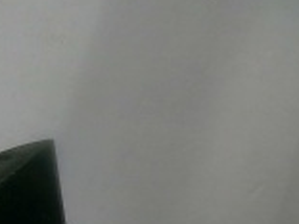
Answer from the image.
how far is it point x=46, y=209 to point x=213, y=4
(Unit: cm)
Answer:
13 cm
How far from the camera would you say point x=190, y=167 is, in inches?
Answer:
7 in
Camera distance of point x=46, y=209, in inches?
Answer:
4 in
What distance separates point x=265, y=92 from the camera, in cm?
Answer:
18 cm
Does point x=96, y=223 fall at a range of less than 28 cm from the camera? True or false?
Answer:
True
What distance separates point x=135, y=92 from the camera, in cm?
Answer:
19 cm
